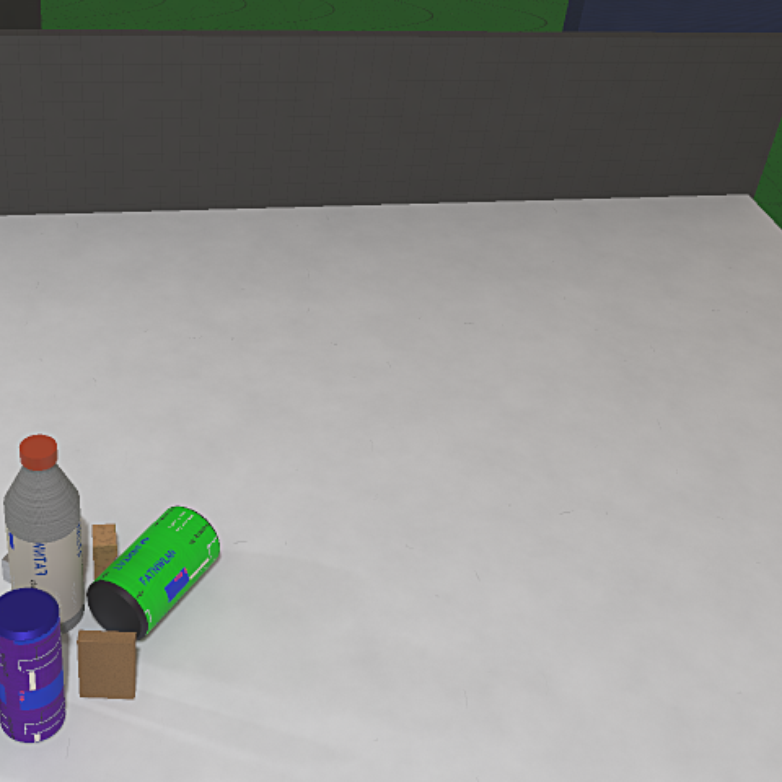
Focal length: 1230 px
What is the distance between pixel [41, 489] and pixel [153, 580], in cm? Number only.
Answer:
14
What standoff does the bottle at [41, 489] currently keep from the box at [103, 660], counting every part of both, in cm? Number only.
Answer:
6
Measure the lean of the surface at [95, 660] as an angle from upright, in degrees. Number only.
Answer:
0
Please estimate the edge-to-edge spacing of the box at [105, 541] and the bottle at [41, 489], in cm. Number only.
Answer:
2
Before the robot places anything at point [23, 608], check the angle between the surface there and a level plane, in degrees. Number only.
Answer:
0
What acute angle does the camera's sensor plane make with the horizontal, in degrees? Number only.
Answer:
53
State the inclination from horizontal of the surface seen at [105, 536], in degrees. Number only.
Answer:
1
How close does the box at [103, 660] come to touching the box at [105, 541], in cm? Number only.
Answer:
12
